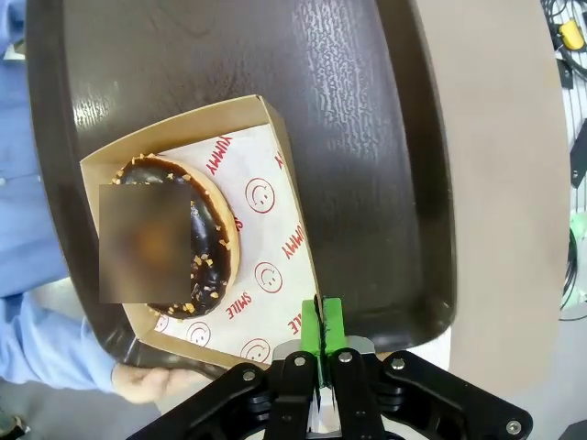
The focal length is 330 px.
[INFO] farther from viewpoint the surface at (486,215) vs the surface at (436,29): surface at (486,215)
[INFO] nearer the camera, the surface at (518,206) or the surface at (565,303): surface at (518,206)
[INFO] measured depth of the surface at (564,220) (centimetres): 41.5
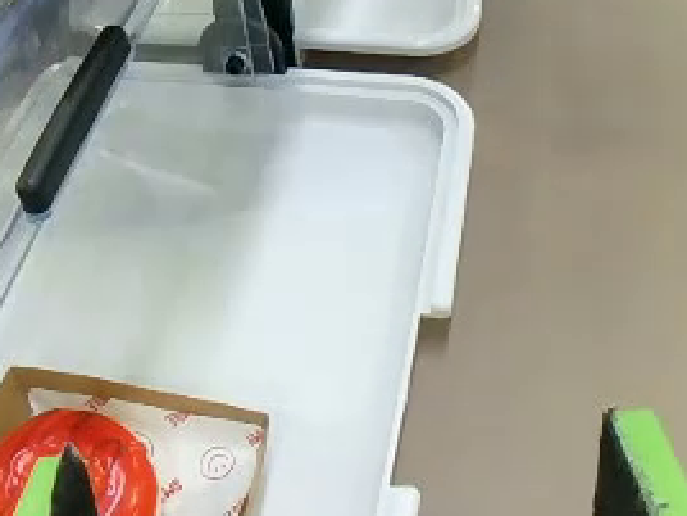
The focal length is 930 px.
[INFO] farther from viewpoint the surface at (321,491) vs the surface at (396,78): surface at (396,78)
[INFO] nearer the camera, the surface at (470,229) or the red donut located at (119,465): red donut located at (119,465)
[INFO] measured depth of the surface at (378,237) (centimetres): 53.9
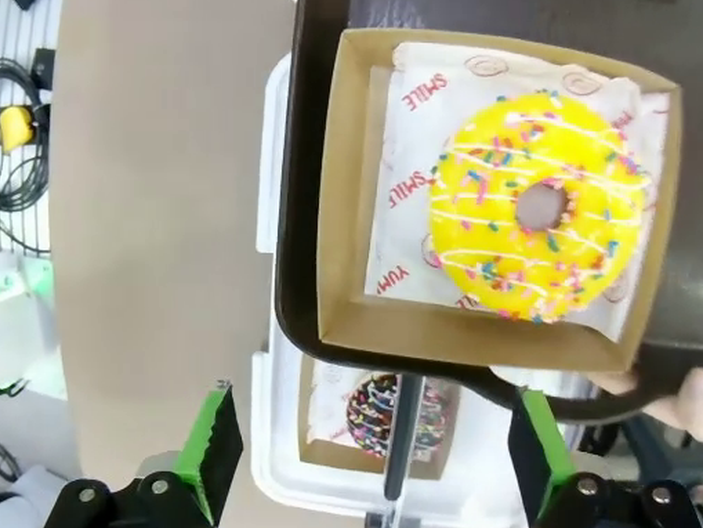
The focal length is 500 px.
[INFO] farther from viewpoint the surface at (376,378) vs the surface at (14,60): surface at (14,60)
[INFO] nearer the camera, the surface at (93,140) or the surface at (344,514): surface at (93,140)
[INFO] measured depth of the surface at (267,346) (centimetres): 48.1
